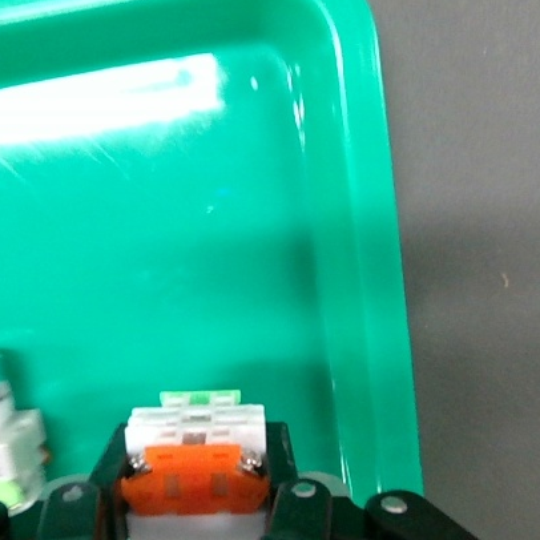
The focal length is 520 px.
1. Tell me how wide the orange block at (x=194, y=479) is. No need to be exact.
17 mm
2. So how long's the orange block at (x=194, y=479)?
[A] 36 mm [B] 76 mm
[A] 36 mm
3. Give me the range from the camera to the green tray at (x=108, y=173).
[A] 374 mm [B] 190 mm
[B] 190 mm
4. Checking: how far is the orange block at (x=194, y=479) from my camera right now?
[A] 29 mm [B] 124 mm [C] 259 mm [D] 60 mm
[B] 124 mm
